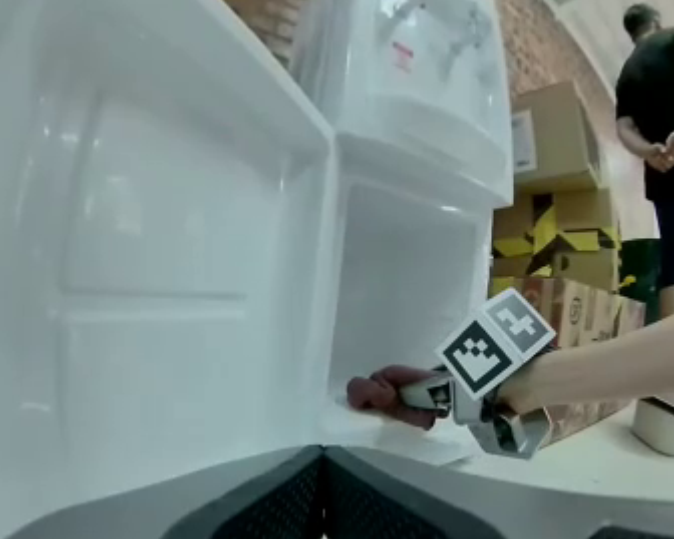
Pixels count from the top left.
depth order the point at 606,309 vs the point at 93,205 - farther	The point at 606,309.
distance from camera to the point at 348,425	32.9 cm.
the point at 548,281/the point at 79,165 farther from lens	The point at 548,281.
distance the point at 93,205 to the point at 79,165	2.0 cm.
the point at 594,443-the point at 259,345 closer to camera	The point at 259,345.
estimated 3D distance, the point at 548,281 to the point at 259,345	49.4 cm.
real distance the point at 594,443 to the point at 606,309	28.7 cm.
